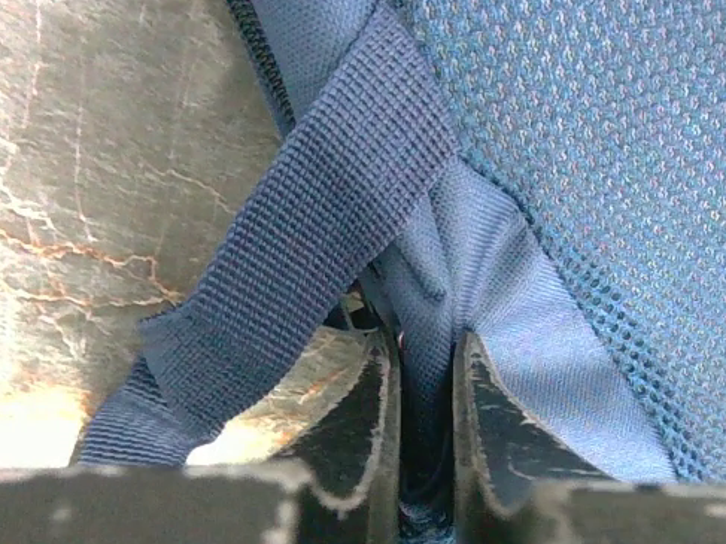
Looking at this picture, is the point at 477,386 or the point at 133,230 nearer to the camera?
the point at 477,386

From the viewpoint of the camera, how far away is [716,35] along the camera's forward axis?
12.6 cm

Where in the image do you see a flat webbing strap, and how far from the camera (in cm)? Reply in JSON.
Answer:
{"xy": [304, 236], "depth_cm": 11.4}

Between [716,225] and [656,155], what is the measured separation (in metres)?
0.024

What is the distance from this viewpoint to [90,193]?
0.434ft

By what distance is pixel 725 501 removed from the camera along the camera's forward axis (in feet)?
0.101

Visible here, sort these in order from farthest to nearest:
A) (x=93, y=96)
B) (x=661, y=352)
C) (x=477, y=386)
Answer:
(x=661, y=352)
(x=93, y=96)
(x=477, y=386)

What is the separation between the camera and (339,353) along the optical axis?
0.174m

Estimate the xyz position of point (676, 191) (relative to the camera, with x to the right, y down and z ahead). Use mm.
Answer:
(70, -18, 136)

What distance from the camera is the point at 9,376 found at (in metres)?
0.133

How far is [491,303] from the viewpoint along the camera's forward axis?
0.136 meters

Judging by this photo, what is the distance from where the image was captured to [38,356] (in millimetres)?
135

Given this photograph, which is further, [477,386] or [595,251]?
[595,251]

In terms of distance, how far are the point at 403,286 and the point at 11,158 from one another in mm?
75

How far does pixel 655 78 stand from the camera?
5.01 inches

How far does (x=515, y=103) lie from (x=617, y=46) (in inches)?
0.96

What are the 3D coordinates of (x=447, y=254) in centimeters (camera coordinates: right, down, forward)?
(1.7, -0.4, 12.7)

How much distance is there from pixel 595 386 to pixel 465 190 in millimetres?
60
